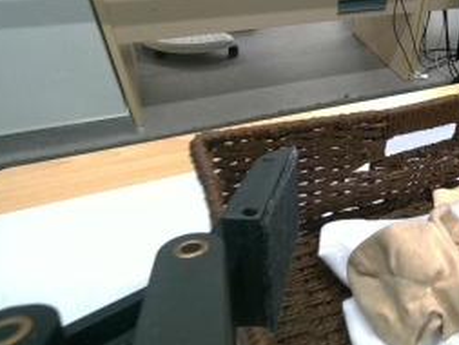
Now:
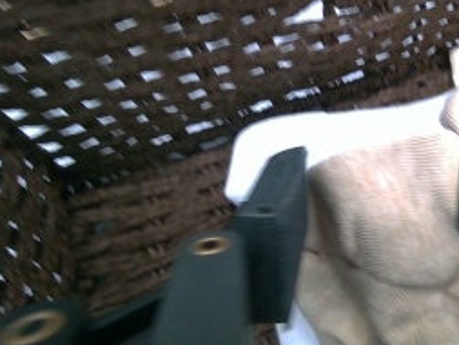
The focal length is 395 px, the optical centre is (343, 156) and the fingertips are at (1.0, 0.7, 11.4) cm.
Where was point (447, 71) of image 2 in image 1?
[430, 201]
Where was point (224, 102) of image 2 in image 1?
[311, 210]
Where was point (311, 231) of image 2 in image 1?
[371, 264]
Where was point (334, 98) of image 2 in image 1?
[368, 213]
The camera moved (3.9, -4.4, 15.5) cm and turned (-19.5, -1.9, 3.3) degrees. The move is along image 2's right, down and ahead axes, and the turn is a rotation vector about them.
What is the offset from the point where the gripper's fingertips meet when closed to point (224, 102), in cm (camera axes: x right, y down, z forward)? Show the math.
Match in image 1: (311, 210)
Lens distortion: small
With the camera's turn undone = (311, 210) rotated by (19.5, 1.9, -3.3) degrees = (323, 76)
Parallax in x = 323 - 224 = 99 px
Pixels from centre = 323 - 343 = -20 px
Depth = (focal length * move right - pixels from centre * move ahead) / parallax = (395 * 3.9 - (-20) * 15.5) / 99 = (1540.5 - (-310)) / 99 = 1850.5 / 99 = 18.7 cm
Right of the camera = (x - centre x) * depth / focal length = (224 - 343) * 18.7 / 395 = -5.6 cm
Down from the camera = (y - centre y) * depth / focal length = (102 - 156) * 18.7 / 395 = -2.6 cm
Offset = (right, down, depth) - fingertips = (-5.6, -2.6, 18.7) - (1.0, 0.7, 11.4) = (-6.6, -3.3, 7.3) cm
Between the fingers? no
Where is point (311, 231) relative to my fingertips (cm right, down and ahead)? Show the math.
Match in image 1: (371, 264)
Lens distortion: small
With the camera's turn undone = (371, 264) rotated by (19.5, 1.9, -3.3) degrees = (385, 125)
Parallax in y = 125 - 231 = -106 px
Pixels from centre = 125 - 156 = -31 px
Depth = (focal length * move down - pixels from centre * move ahead) / parallax = (395 * (-4.4) - (-31) * 15.5) / (-106) = (-1738 - (-480.5)) / (-106) = -1257.5 / (-106) = 11.9 cm
Right of the camera = (x - centre x) * depth / focal length = (311 - 343) * 11.9 / 395 = -1.0 cm
Down from the camera = (y - centre y) * depth / focal length = (231 - 156) * 11.9 / 395 = 2.3 cm
Offset = (right, down, depth) - fingertips = (-1.0, 2.3, 11.9) - (1.0, 0.7, 11.4) = (-2.0, 1.6, 0.5) cm
Between the fingers? maybe
